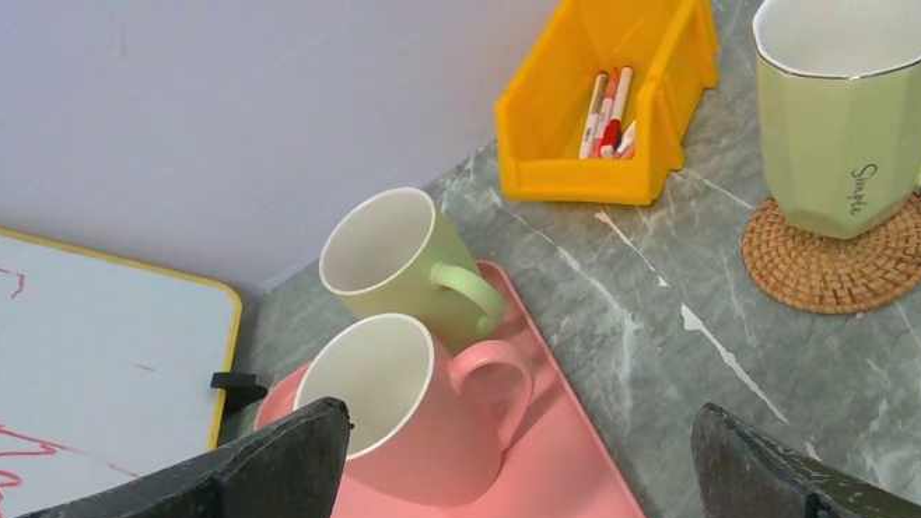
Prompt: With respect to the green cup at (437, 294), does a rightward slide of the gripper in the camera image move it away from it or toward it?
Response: Away from it

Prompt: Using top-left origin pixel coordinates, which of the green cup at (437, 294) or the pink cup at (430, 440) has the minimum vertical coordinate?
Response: The green cup

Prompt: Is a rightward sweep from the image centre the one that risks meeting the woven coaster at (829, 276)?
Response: Yes

